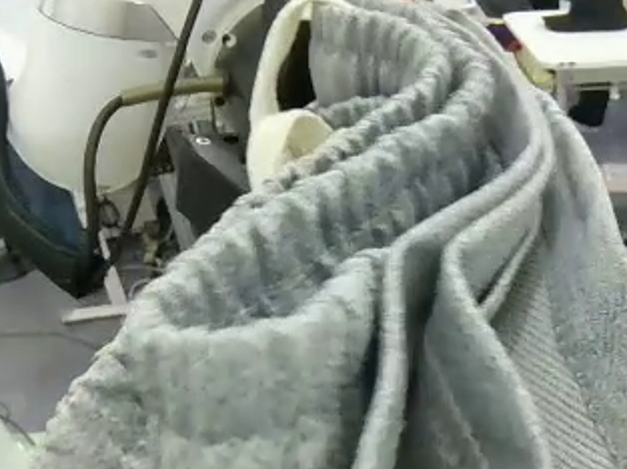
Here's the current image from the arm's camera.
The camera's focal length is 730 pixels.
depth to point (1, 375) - 2.40 m
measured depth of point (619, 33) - 1.75 m
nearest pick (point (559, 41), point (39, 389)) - Point (559, 41)
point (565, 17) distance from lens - 1.80 m
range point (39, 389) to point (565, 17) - 1.97 m
